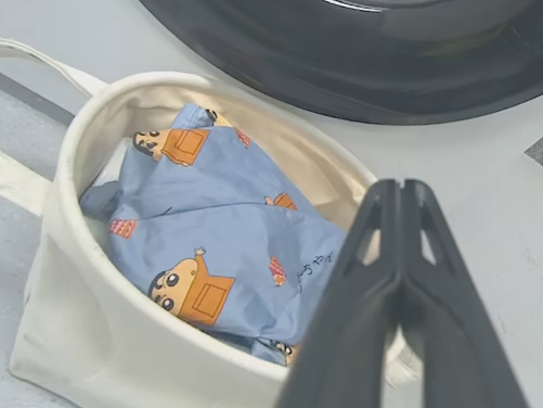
Let me know the depth of point column 429, row 21. Use centimetres.
41.5 cm

Looking from the camera, how much further away is point column 494, row 292 than point column 207, row 189, in centimetres?
44.1 cm

Please report the distance between the lens and point column 51, row 163. Use centimetres.
65.5 cm

Work out how far point column 119, row 201 is from the camera's viewpoint. Use centimetres.
44.3 cm

does point column 183, row 91 exceed 40 cm in distance from the camera
(Y/N)
Y

If I'm looking through this camera, how far away is point column 275, row 35, in centimetres?
45.3 cm

